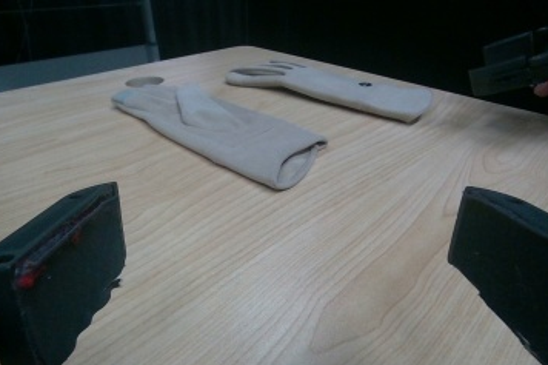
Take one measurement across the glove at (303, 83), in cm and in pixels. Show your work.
Actual size ≈ 23.9 cm
Opposite edges: (232, 70), (427, 107)
Size in pixels = √((427 − 232)² + (107 − 70)²) = 198 px
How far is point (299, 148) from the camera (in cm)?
26.7
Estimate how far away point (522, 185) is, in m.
0.234
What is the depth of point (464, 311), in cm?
15.1
